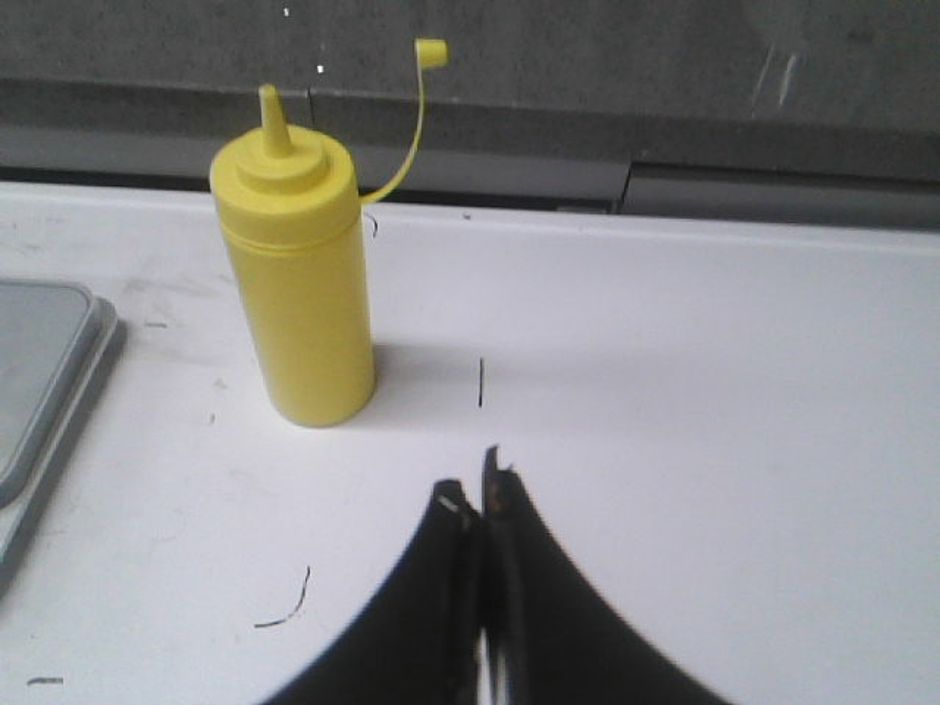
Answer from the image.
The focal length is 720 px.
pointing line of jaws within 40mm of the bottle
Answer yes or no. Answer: no
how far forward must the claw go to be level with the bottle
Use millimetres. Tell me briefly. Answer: Around 198mm to go.
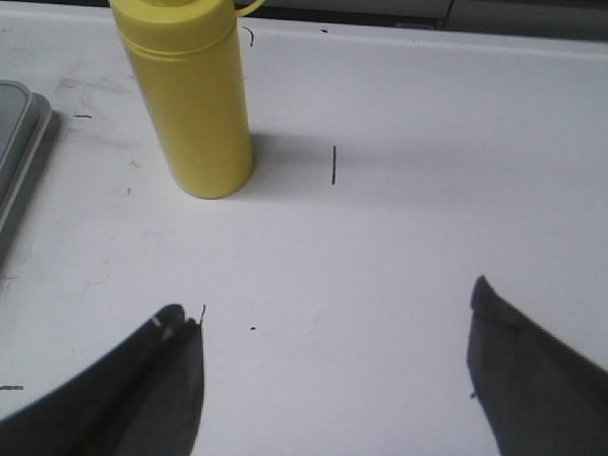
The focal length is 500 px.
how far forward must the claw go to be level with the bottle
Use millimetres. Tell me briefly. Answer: Around 158mm to go.
